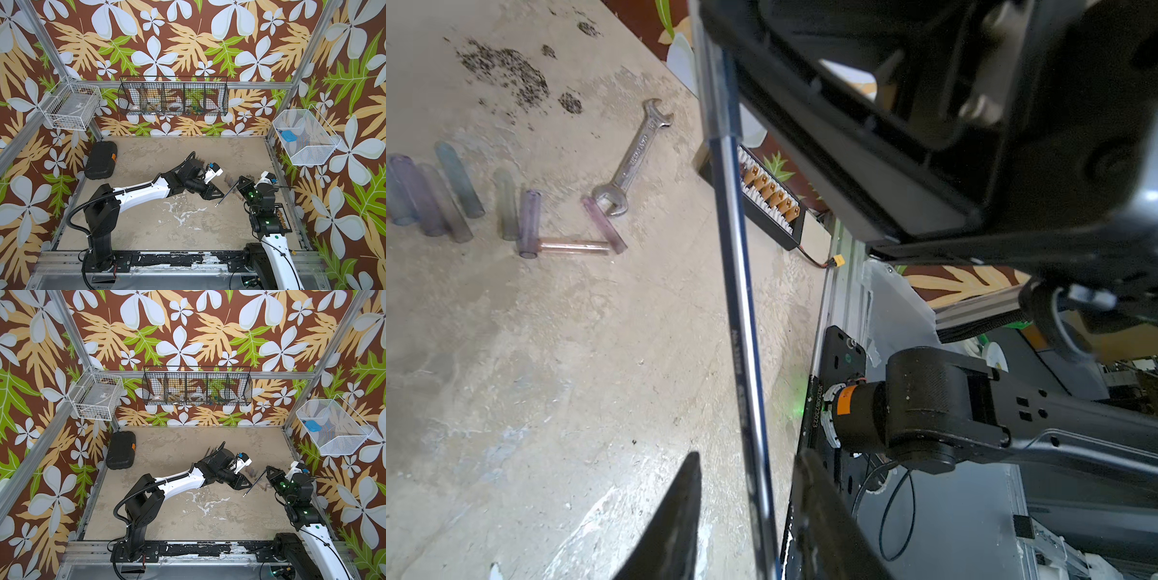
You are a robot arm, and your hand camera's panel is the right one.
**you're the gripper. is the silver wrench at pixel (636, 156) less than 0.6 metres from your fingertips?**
Yes.

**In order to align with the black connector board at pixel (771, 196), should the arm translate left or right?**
right

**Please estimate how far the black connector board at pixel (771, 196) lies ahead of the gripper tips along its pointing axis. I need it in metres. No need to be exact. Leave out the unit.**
0.33

